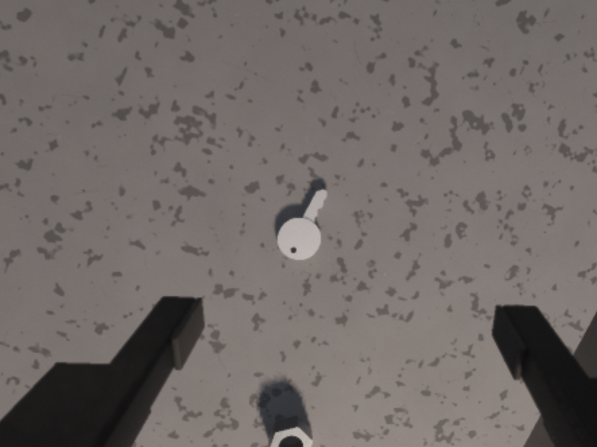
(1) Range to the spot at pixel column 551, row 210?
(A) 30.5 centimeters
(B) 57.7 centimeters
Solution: A
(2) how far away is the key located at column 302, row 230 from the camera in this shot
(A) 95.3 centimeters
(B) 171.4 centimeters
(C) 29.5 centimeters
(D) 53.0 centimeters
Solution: C
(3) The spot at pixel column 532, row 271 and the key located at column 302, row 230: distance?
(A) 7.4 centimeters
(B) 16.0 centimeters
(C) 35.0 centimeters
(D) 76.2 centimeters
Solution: B
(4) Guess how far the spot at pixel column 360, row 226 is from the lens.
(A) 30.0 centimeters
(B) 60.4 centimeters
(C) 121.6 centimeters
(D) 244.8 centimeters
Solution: A
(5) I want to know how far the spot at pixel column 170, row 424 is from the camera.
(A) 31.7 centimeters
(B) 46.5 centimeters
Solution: A
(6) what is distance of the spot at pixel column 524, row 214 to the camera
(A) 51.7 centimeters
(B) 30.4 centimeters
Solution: B
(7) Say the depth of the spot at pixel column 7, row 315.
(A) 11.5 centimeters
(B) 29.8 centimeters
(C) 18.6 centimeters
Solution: B
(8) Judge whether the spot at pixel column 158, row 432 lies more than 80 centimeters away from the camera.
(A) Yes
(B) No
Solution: B
